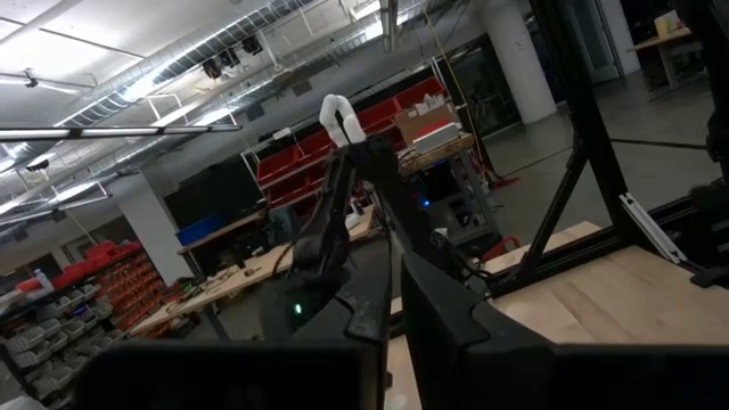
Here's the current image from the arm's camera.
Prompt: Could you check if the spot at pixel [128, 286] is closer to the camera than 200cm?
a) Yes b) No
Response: b

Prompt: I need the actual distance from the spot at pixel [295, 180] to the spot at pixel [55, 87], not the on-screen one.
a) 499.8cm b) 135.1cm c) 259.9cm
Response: c

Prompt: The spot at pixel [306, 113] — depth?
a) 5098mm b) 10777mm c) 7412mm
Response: a

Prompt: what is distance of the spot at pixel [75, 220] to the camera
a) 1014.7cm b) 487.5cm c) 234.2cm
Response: b

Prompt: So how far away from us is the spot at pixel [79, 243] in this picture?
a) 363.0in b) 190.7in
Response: b

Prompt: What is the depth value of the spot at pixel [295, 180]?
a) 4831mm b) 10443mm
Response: a

